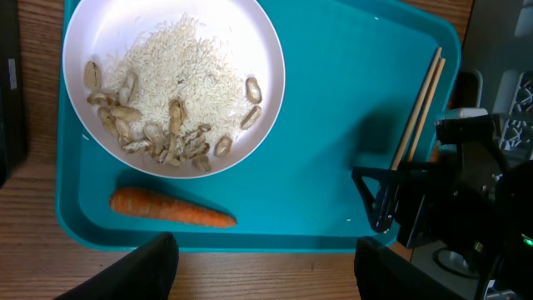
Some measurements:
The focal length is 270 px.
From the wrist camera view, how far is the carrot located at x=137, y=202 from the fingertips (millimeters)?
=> 194 mm
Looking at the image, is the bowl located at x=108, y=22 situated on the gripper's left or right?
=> Left
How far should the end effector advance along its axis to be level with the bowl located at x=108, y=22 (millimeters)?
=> 175 mm
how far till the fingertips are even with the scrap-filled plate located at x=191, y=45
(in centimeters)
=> 19.0 cm
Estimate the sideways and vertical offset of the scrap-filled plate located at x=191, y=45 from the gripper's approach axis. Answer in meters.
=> Left: 0.068 m, then up: 0.051 m
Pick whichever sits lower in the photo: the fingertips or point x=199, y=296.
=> Point x=199, y=296
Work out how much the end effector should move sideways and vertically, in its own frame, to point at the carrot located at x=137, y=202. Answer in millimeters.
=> Left: 119 mm, then down: 80 mm
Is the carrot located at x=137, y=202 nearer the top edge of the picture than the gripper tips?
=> Yes
